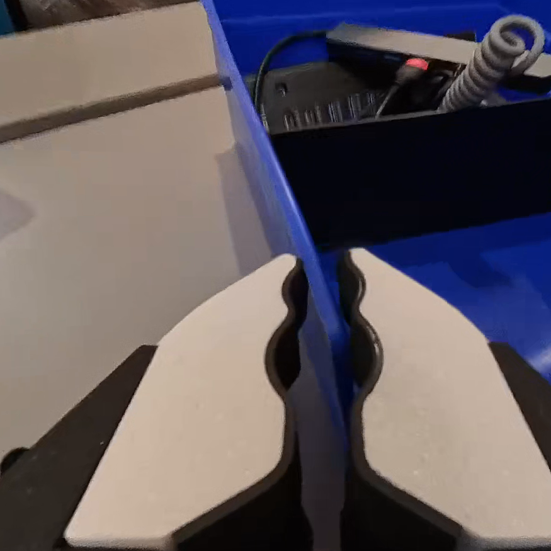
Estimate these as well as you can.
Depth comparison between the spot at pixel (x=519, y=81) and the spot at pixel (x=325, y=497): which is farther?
the spot at pixel (x=519, y=81)
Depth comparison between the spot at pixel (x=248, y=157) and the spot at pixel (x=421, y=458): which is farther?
the spot at pixel (x=248, y=157)
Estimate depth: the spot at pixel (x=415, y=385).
around 0.082m
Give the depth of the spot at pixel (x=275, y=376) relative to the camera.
around 0.088m
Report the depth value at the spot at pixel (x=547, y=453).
around 0.068m
